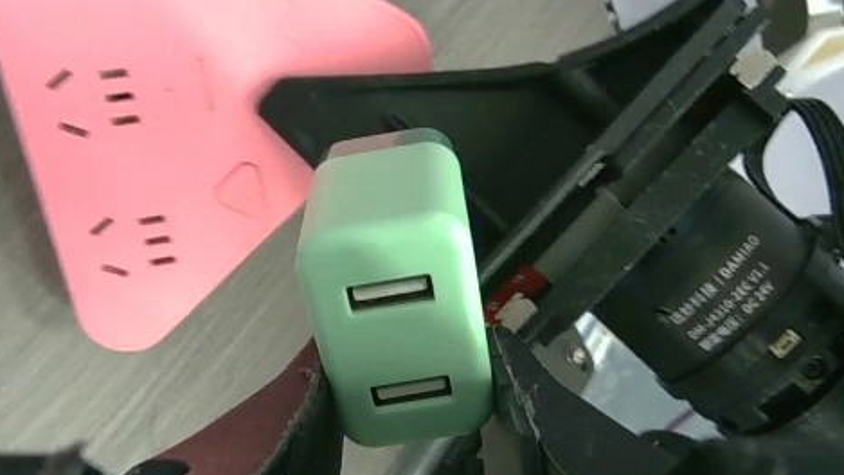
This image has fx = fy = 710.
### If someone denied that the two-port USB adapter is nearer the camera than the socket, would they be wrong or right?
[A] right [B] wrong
B

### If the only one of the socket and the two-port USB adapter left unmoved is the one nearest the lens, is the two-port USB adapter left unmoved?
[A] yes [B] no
A

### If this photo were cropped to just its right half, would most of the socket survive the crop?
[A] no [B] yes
A

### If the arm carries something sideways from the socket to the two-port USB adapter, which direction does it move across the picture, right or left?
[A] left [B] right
B

